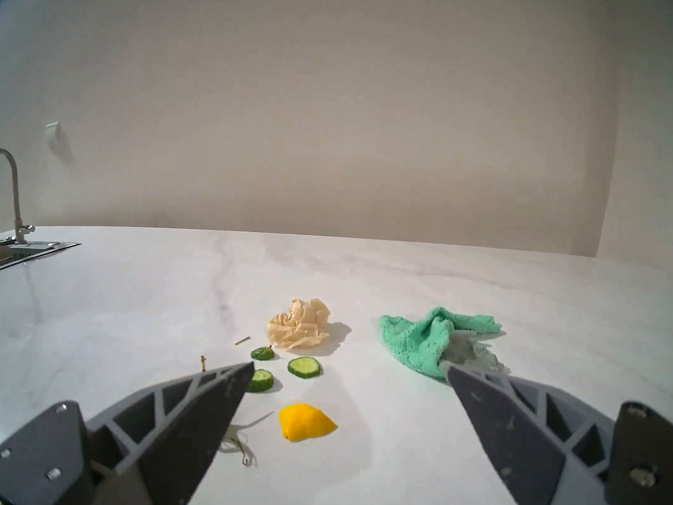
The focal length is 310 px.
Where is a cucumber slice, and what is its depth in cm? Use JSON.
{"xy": [305, 367], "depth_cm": 27.0}
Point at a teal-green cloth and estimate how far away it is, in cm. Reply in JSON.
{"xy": [417, 343], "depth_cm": 30.9}
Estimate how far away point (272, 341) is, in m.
0.31
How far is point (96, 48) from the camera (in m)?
0.89
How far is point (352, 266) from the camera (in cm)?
61.6
